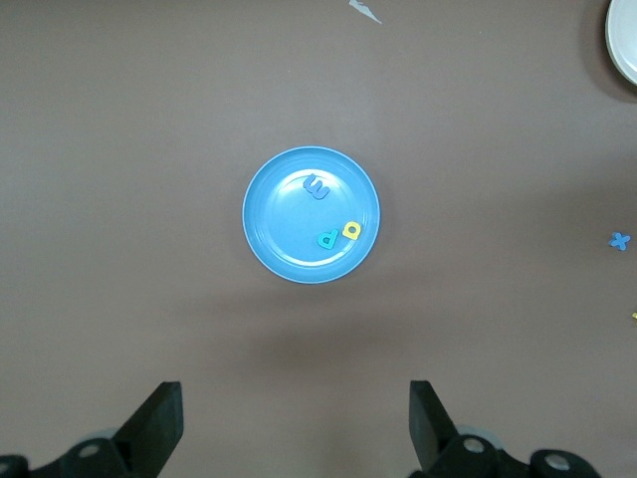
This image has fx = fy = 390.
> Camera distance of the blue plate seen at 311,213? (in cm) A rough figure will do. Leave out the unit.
57
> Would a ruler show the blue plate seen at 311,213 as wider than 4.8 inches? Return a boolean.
true
